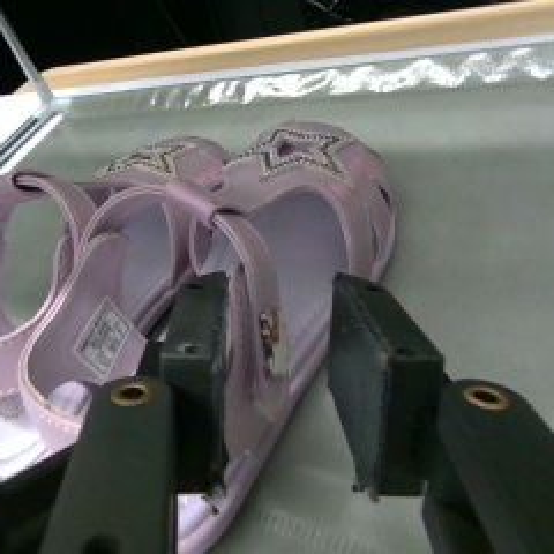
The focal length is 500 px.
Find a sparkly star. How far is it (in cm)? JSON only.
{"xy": [294, 146], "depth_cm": 18.0}
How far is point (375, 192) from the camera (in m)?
0.178
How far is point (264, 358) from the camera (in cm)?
10.6
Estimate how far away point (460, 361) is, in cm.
15.1
